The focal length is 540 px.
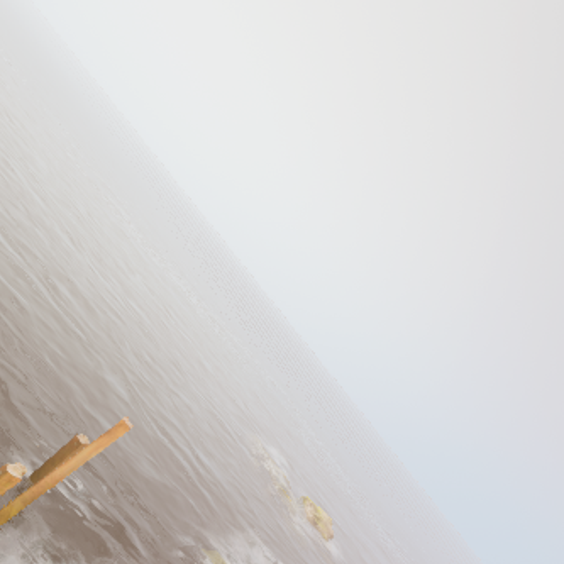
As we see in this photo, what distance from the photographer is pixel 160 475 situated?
1101 inches

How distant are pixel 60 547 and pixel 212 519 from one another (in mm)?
13516

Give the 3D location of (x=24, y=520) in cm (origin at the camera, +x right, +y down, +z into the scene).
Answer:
(-823, 769, 1676)

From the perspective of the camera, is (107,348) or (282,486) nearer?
(107,348)

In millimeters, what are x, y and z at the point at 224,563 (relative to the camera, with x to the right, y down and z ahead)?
(-2831, 13601, 24340)

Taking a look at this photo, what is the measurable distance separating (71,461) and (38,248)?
30441 mm

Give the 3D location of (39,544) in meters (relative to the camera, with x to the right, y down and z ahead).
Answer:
(-7.68, 8.36, 16.45)

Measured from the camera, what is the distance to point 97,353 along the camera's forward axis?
34.1 m

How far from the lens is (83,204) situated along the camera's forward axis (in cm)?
6865

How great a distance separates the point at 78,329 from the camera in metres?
34.5

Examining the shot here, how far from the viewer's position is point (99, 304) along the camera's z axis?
42.5 metres

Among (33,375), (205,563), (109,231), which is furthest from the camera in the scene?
(109,231)

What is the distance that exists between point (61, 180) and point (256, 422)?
35.7 m

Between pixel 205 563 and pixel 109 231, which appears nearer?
pixel 205 563

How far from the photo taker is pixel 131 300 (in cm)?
5253

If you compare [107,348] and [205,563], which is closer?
[205,563]

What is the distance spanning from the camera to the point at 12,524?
16.2 meters

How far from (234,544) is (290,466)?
3077 cm

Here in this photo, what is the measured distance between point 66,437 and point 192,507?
28.6 ft

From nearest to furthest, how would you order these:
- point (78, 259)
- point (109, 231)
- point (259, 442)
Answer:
point (78, 259)
point (259, 442)
point (109, 231)

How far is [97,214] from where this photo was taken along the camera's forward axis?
235 feet

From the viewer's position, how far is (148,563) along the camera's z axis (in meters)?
20.5

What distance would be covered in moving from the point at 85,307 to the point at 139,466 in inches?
617
